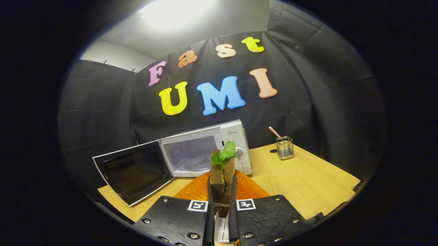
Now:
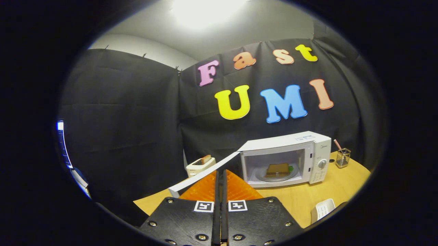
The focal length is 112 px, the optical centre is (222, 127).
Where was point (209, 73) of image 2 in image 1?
[157, 73]
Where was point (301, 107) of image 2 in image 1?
[238, 97]
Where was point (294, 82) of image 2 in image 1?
[232, 73]
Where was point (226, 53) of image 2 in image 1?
[174, 53]
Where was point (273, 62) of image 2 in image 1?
[214, 56]
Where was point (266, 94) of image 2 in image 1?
[201, 88]
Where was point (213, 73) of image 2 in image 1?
[159, 73]
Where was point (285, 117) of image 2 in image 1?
[221, 108]
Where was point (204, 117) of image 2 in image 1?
[151, 115]
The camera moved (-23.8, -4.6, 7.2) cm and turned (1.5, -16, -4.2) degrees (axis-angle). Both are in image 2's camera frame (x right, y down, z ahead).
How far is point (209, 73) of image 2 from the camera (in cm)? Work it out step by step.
In image 1: (157, 73)
Lens distortion: too large to triangulate
Depth ≈ 104.0 cm
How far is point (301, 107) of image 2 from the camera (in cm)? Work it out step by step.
In image 1: (238, 97)
Lens distortion: too large to triangulate
Depth ≈ 67.3 cm
